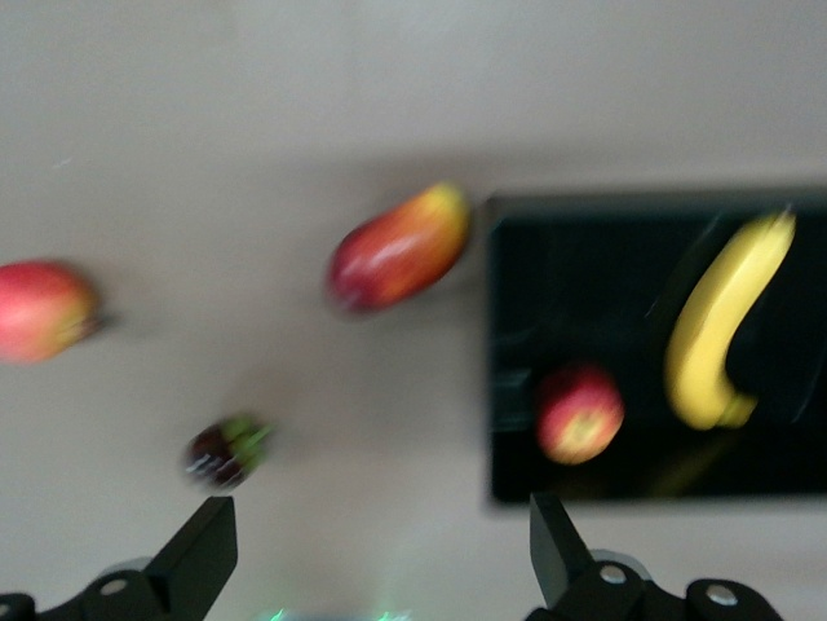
How much should the end effector move right or left, up or down, and forward or back to get to the red fruit @ 47,308?
left: 27.2 cm, up: 4.9 cm, forward: 21.8 cm
What direction, left or right, puts the gripper in line with the dark little fruit @ 226,448?
left
What forward distance along the gripper's pointing direction separates the fingertips from the dark little fruit @ 226,448?
27.1 cm
